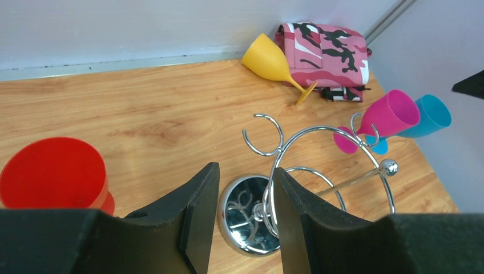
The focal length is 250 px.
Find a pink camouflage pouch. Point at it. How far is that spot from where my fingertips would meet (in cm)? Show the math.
Where the fingertips would meet: at (245, 170), depth ≈ 14.9 cm
Pink camouflage pouch: at (323, 48), depth ≈ 61.2 cm
Ahead = object depth - fingertip depth = 61.2 - 14.9 = 46.3 cm
Right of the fingertips ≈ 19.3 cm
Down from the fingertips ≈ -24.5 cm
Distance = √(ahead² + right² + down²) = √(46.3² + 19.3² + (-24.5)²) = 55.8 cm
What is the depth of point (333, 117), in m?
0.64
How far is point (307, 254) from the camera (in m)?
0.06
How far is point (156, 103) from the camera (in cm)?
47.6
